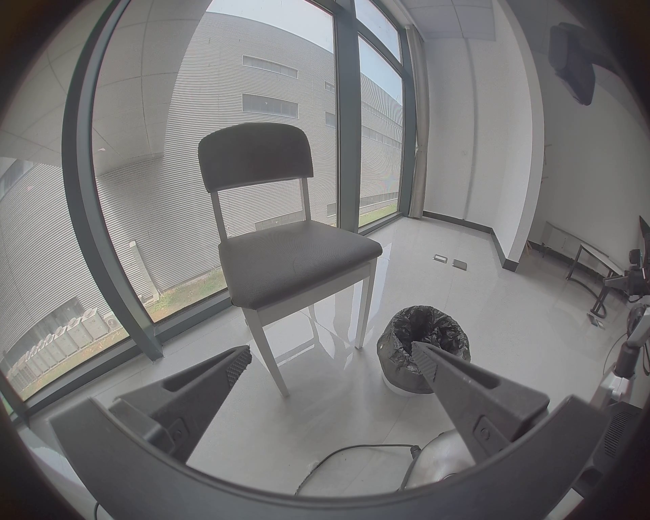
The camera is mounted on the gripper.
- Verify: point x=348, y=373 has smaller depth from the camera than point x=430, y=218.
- Yes
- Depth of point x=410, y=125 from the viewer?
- 186.0 cm
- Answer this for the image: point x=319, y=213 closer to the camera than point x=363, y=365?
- No
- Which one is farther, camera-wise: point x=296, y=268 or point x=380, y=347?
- Point x=380, y=347
